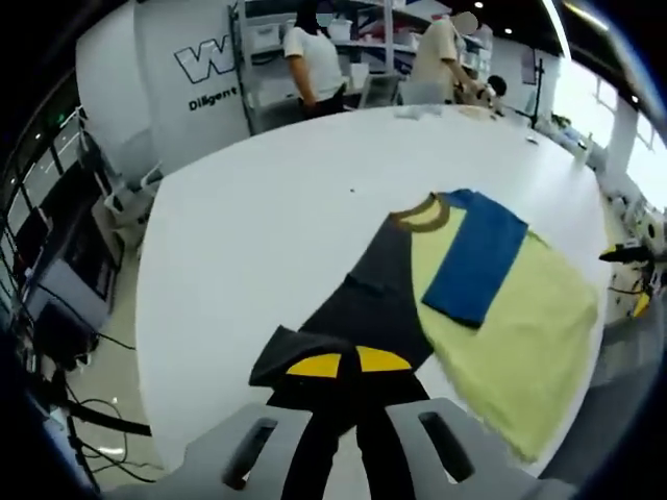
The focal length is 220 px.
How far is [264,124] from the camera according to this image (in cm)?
168.7

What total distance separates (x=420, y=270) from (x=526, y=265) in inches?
8.15

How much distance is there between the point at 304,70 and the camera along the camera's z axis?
3.391ft

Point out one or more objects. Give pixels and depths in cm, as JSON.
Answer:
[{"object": "large white table", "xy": [261, 219], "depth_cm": 38.7}]

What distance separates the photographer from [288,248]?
33.4cm

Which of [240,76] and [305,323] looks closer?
[305,323]

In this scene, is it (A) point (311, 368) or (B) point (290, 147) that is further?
(B) point (290, 147)

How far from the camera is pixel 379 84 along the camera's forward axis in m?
1.418

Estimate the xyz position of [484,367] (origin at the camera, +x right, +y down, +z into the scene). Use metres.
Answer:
(0.167, 0.135, 0.187)

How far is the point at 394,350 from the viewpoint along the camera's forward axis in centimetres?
21.9

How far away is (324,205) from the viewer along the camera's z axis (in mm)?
400

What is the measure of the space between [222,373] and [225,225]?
0.904ft

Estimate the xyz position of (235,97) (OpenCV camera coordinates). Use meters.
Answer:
(-1.089, -1.599, 1.733)

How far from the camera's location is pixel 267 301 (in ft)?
0.896

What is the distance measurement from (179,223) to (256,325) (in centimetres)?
34.4

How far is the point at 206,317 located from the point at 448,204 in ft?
1.459

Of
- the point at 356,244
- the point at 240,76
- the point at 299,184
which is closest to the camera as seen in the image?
the point at 356,244

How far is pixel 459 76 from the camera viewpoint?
40.89 inches
